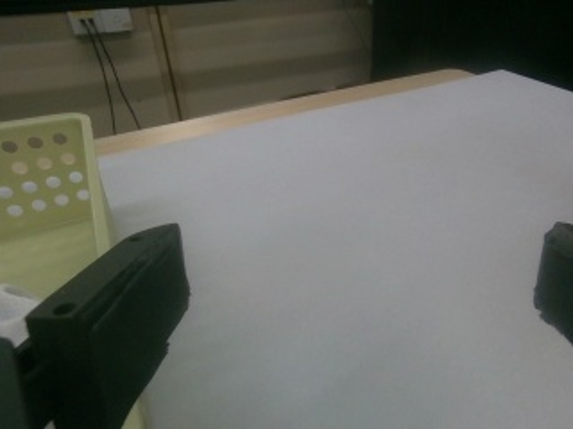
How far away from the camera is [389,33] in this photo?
142.0cm

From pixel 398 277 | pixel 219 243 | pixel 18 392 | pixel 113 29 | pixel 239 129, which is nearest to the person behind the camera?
pixel 18 392

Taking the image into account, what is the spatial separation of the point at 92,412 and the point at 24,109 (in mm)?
1437

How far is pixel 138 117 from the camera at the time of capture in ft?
4.727

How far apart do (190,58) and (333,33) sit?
62.5 cm

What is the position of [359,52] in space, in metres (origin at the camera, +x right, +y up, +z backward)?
(0.338, 0.752, -1.776)

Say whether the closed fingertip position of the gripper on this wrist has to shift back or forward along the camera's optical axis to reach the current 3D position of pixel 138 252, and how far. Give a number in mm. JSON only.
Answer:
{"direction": "back", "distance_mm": 32}

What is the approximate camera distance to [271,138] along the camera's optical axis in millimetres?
436

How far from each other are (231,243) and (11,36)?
48.97 inches

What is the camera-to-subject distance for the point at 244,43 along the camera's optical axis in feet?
5.037

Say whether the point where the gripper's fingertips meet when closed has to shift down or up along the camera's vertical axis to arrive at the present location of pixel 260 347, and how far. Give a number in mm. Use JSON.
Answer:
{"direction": "down", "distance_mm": 67}

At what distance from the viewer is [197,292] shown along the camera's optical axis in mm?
256

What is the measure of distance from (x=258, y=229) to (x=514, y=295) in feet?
0.613

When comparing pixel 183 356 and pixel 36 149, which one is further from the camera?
pixel 36 149

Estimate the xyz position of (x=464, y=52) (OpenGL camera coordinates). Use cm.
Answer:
(49.8, 45.4, -104.0)

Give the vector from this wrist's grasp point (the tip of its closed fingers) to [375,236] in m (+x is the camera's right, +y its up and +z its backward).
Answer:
(0.048, -0.010, -0.180)

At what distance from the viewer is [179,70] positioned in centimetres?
147.6

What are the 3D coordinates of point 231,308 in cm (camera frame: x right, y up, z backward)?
(-3.3, -5.8, -24.4)

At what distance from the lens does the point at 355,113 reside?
0.487 metres

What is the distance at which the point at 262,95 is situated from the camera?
1675mm

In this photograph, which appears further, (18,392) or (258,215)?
(258,215)

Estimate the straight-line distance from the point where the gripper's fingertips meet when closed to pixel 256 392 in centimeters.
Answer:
12.4

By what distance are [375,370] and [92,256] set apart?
0.680ft

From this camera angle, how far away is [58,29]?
3.966ft

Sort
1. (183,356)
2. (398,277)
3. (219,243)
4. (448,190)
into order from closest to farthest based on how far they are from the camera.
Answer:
(183,356) < (398,277) < (219,243) < (448,190)

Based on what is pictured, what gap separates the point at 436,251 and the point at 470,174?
126 millimetres

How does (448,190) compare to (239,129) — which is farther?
(239,129)
